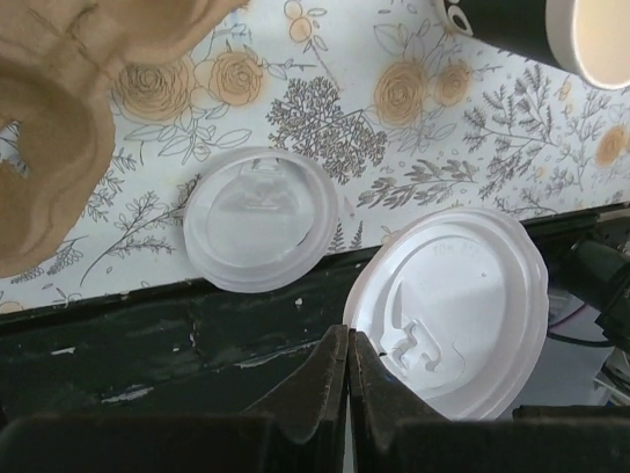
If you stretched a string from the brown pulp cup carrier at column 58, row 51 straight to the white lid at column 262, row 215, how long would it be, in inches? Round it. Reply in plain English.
Around 5 in.
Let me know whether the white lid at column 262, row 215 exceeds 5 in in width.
no
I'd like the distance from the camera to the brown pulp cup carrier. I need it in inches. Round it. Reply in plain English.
Maybe 6 in.
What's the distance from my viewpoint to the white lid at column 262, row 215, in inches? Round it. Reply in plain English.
Close to 10 in.
